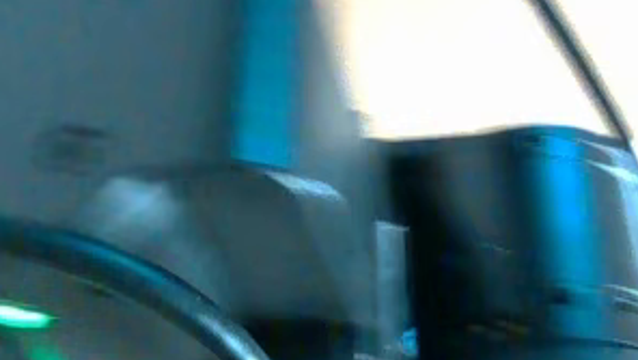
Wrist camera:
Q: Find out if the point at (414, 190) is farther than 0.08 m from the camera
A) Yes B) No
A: A
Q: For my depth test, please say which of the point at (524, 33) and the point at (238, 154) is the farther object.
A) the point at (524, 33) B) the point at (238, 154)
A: A
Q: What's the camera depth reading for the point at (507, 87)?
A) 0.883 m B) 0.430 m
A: A
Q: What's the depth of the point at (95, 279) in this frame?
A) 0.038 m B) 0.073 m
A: B
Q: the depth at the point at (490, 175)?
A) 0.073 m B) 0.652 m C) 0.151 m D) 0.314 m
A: C
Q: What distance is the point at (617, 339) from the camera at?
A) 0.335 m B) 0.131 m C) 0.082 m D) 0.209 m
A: B
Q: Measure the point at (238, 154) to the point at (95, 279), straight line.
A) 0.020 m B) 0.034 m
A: A
